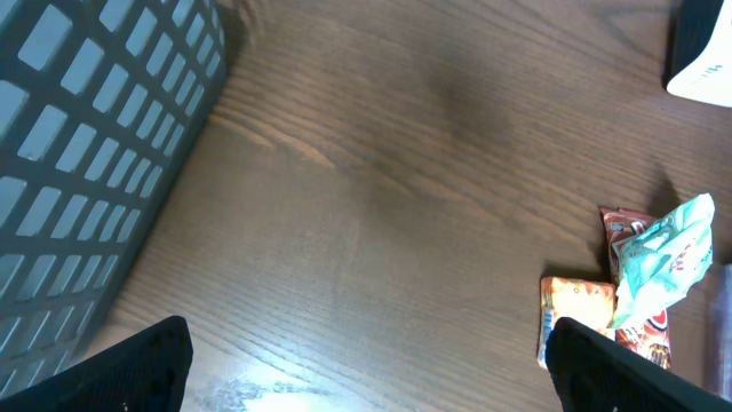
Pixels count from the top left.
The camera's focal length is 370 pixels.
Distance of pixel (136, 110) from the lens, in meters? 0.226 meters.
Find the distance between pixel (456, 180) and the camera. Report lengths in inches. 13.6 inches.
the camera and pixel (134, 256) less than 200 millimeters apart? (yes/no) No.
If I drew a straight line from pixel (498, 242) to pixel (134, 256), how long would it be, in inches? 12.6 inches.
